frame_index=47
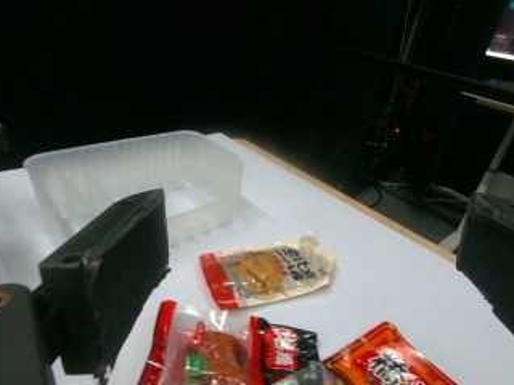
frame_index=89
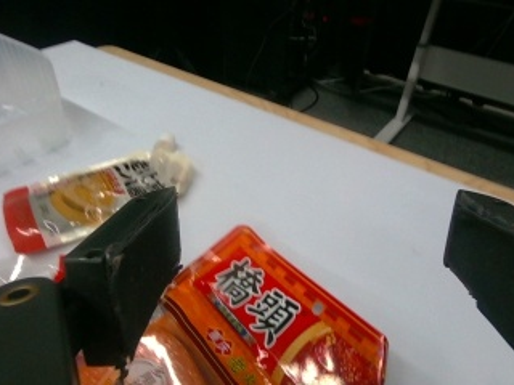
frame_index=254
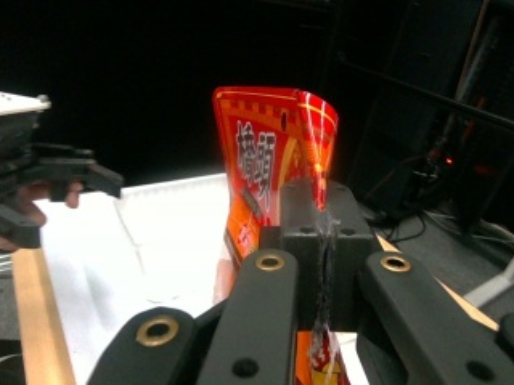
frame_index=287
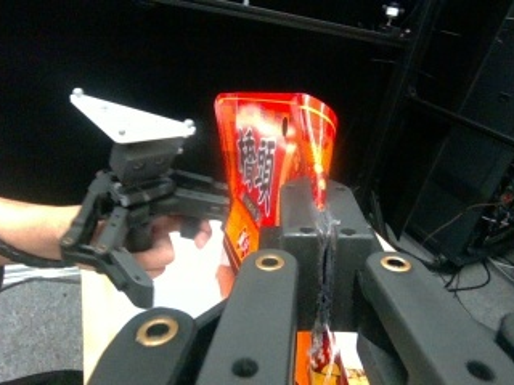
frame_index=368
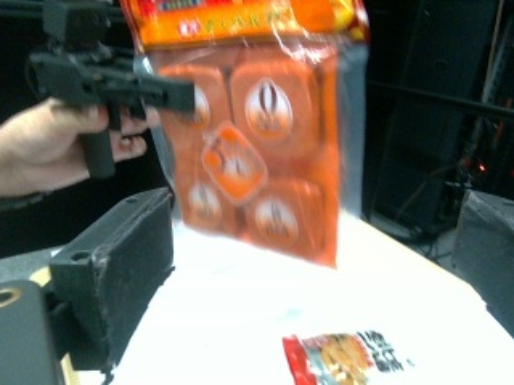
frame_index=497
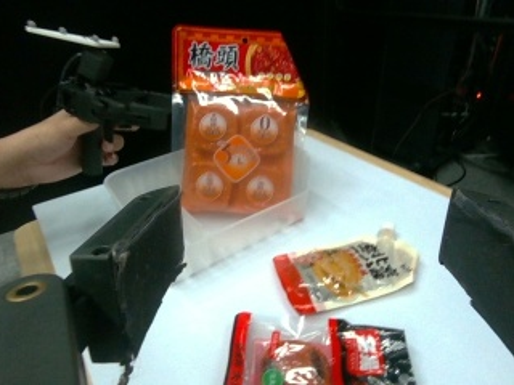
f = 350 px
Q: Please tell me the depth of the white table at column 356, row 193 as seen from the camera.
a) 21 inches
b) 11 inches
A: a) 21 inches
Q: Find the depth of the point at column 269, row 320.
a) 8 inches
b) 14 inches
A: b) 14 inches
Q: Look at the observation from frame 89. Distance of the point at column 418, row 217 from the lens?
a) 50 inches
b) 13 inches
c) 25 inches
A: b) 13 inches
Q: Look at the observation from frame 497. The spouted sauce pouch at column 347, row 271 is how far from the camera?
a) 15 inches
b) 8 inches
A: a) 15 inches
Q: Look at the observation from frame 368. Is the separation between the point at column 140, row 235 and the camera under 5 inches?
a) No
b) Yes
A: b) Yes
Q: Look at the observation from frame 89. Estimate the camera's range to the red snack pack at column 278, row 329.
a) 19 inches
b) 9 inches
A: b) 9 inches
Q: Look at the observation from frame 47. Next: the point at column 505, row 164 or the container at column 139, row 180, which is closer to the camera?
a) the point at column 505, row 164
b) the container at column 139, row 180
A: b) the container at column 139, row 180
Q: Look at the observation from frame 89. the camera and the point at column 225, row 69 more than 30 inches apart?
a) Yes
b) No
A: a) Yes
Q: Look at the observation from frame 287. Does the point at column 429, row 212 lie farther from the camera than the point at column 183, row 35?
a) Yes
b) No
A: a) Yes
